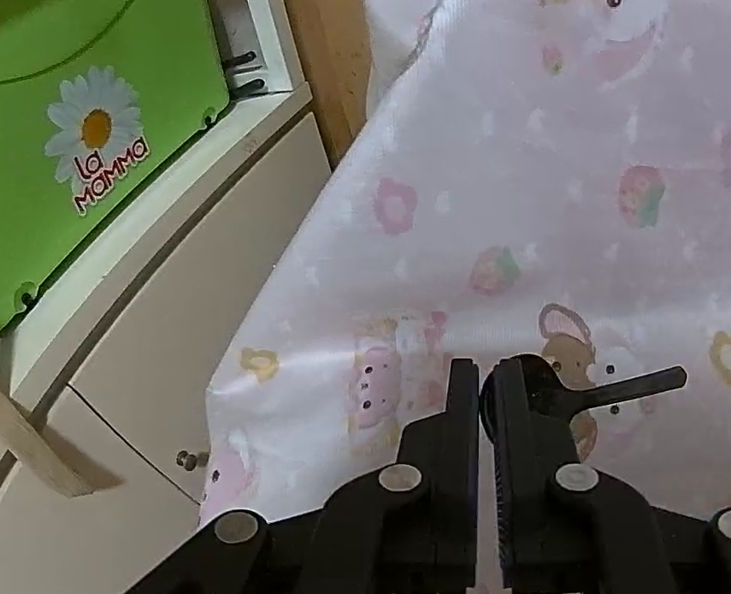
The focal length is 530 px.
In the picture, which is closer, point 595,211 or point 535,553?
point 535,553

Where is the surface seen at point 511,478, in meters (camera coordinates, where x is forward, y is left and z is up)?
(0.080, -0.022, -0.030)

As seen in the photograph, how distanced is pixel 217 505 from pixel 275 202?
40.8 centimetres

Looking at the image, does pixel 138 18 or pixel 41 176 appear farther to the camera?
pixel 138 18

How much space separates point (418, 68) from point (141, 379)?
0.384 metres

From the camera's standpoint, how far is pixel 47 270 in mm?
406

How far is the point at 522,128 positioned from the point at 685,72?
0.075m

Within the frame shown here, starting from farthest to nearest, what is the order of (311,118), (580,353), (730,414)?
(311,118) → (580,353) → (730,414)

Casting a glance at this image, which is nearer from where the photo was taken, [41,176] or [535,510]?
[535,510]

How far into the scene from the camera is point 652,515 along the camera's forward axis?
2.61 inches

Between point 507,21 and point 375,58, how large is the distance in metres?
0.091

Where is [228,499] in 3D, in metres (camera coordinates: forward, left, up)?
(0.251, 0.074, -0.103)

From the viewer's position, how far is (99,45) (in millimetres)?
385

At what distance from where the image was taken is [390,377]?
283 millimetres

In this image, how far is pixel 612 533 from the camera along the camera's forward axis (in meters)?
0.064

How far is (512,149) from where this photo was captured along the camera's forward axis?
21.1 centimetres

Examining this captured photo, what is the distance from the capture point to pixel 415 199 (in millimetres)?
225

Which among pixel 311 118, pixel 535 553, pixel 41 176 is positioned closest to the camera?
pixel 535 553

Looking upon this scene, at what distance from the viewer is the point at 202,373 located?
52.3 centimetres

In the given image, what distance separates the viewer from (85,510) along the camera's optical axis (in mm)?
390

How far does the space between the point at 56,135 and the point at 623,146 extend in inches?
16.69

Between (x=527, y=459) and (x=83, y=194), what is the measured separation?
455 mm

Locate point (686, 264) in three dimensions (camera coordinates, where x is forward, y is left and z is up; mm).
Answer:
(232, -162, 14)
